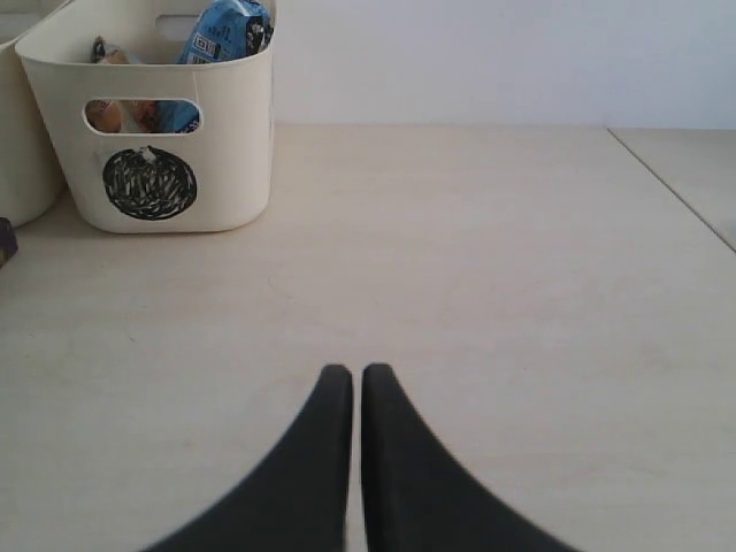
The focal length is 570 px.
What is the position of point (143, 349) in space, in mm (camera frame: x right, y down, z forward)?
(-144, 63, 369)

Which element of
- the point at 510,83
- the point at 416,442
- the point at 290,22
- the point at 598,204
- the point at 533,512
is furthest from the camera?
the point at 510,83

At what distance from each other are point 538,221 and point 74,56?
43.2 cm

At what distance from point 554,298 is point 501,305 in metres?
0.042

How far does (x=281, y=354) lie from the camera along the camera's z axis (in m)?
0.369

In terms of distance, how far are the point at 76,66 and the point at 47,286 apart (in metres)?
0.158

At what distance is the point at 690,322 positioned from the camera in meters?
0.409

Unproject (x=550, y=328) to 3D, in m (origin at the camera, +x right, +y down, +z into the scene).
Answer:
(0.129, 0.053, 0.398)

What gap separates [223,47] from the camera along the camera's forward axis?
0.462m

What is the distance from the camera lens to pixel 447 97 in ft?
2.153

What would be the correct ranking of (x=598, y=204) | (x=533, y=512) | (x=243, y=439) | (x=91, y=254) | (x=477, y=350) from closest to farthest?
(x=533, y=512) → (x=243, y=439) → (x=477, y=350) → (x=91, y=254) → (x=598, y=204)

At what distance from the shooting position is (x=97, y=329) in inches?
15.05

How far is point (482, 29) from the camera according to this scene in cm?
61.2

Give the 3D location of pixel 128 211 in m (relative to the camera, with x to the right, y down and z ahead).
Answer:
(-0.187, -0.032, 0.450)

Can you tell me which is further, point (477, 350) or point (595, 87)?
point (595, 87)

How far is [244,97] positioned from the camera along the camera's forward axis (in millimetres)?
411

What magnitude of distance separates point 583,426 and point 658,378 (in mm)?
71

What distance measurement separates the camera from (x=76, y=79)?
1.244ft

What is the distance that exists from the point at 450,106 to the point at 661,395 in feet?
1.353

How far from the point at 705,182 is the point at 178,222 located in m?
0.519

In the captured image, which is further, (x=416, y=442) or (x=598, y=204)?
(x=598, y=204)

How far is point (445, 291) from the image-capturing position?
427mm

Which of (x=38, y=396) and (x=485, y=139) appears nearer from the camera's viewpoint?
(x=38, y=396)
